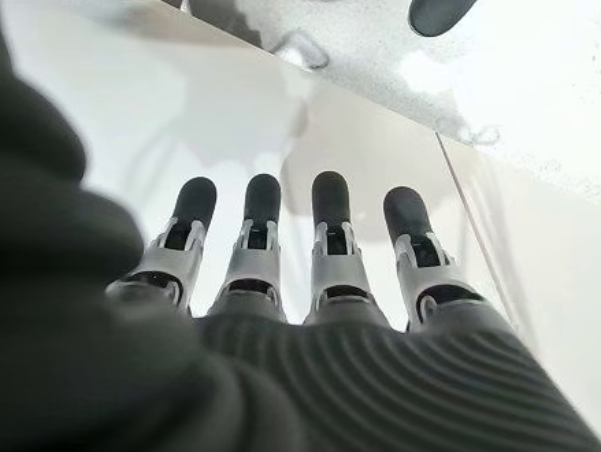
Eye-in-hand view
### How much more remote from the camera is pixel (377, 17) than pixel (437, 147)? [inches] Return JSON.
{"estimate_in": 3.4}

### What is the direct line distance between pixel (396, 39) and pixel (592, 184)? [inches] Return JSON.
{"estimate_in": 13.6}

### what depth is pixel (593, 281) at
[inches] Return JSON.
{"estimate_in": 12.3}

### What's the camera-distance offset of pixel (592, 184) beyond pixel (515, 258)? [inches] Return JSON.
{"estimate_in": 12.5}

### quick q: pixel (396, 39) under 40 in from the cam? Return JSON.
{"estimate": true}

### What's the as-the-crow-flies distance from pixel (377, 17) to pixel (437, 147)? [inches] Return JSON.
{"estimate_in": 8.7}

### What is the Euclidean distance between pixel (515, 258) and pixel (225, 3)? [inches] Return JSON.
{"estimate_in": 20.2}

